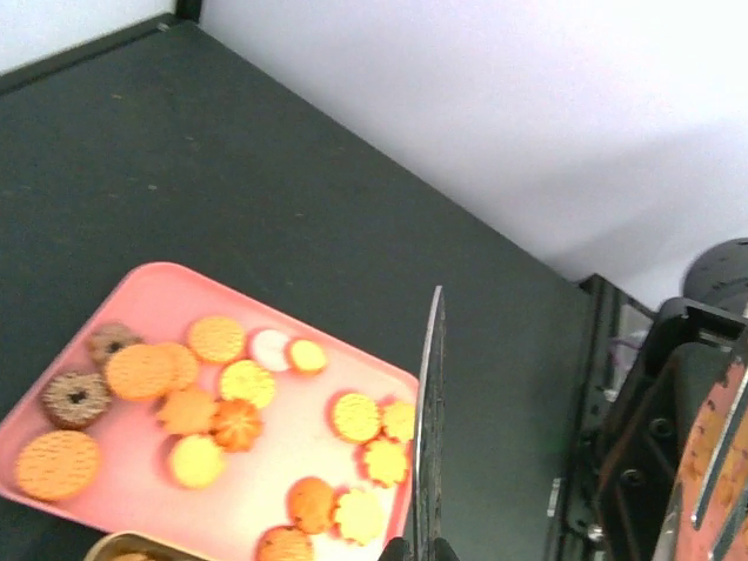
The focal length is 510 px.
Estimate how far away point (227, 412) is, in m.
0.420
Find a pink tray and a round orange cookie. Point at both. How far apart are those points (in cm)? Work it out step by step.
Pink tray: pixel (212, 521), depth ≈ 38.3 cm
Round orange cookie: pixel (57, 468), depth ≈ 34.9 cm
Gap in the image plane ≈ 10.7 cm
Depth gap = 38.3 − 34.9 = 3.4 cm
Straight-line distance = √(gap in the image plane² + depth gap²) = √(10.7² + 3.4²) = 11.2 cm
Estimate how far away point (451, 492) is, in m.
0.488
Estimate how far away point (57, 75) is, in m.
0.545
